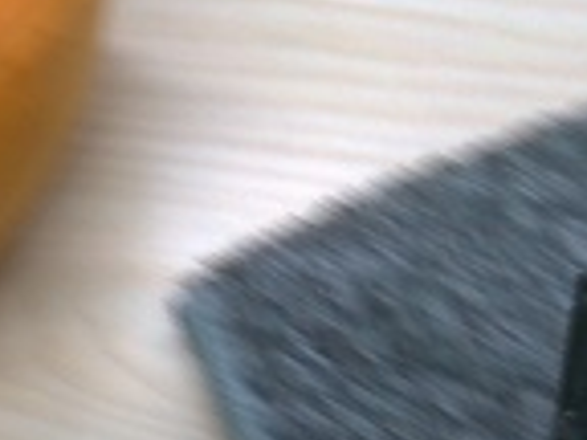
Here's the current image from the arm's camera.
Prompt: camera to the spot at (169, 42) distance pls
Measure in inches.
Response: 9.8 inches.

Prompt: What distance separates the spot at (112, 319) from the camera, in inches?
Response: 8.1 inches.

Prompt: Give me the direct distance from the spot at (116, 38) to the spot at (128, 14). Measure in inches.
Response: 0.4 inches.

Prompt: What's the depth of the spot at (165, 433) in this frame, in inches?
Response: 7.6 inches.

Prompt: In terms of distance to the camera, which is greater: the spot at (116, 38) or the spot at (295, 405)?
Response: The spot at (116, 38).

